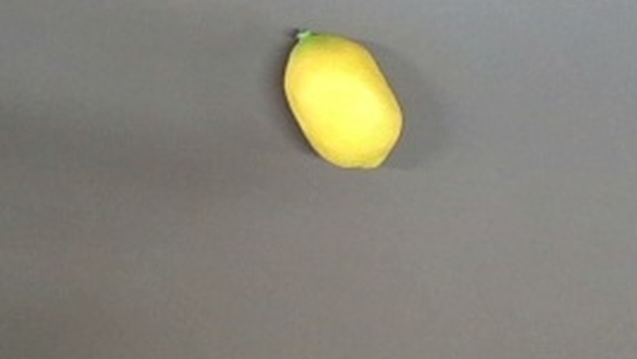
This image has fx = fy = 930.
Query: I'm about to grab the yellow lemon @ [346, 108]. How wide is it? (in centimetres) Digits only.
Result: 5.5
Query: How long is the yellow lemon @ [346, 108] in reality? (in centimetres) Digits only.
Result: 9.1
